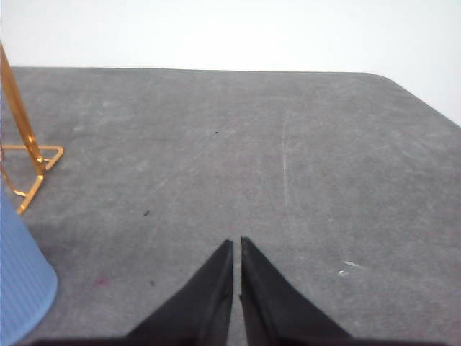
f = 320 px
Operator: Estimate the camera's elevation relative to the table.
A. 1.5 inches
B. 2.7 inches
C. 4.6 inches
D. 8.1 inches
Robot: D
